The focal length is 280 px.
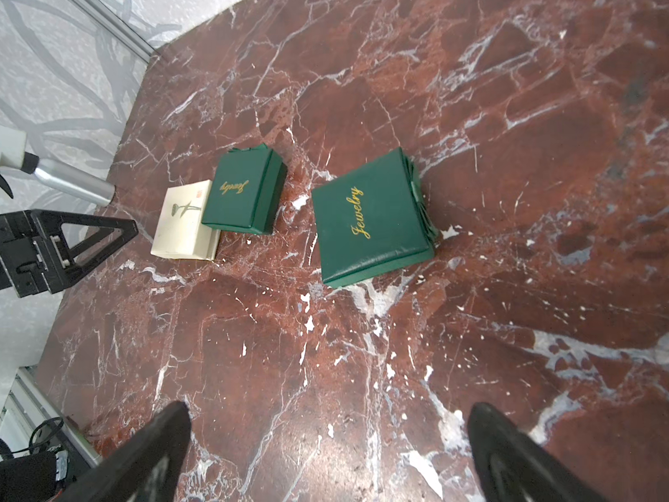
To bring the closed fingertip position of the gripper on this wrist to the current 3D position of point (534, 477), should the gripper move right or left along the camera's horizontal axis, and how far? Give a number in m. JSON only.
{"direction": "right", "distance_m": 0.049}

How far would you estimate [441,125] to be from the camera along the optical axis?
254 mm

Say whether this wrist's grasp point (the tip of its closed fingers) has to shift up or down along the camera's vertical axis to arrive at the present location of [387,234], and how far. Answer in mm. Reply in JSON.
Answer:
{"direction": "up", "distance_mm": 63}

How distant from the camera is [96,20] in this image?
0.62 meters

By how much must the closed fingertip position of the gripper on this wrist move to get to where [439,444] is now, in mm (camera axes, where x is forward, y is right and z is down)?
(98, 73, 71)

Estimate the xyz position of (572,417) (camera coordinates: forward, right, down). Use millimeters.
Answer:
(166, 137, 90)

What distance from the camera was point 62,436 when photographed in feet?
1.33

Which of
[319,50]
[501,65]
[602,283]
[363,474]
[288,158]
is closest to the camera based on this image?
[602,283]

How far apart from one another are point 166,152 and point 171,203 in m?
0.18

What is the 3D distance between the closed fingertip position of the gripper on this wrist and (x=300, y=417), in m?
0.17

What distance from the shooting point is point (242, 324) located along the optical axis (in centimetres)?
30.4

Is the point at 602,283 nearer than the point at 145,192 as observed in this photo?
Yes

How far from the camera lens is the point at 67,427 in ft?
1.35

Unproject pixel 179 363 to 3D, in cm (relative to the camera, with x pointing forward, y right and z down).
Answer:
(33.5, -18.8, 12.7)

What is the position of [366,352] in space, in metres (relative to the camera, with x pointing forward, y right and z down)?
(0.233, 0.026, 0.078)

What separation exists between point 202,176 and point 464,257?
37.4cm

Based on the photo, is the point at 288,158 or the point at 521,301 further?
the point at 288,158

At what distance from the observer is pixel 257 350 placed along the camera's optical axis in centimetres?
28.5

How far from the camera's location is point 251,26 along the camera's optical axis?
0.47m

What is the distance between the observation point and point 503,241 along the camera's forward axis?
20.7cm

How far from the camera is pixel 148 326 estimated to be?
0.38 meters

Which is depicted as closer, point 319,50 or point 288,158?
point 288,158

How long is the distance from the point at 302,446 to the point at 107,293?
43.2 cm

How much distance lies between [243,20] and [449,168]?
0.47 meters

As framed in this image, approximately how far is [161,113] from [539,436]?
69.4 cm

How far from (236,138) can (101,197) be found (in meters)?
0.35

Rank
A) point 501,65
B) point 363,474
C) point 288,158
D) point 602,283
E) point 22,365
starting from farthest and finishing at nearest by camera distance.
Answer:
point 22,365 > point 288,158 > point 501,65 > point 363,474 > point 602,283
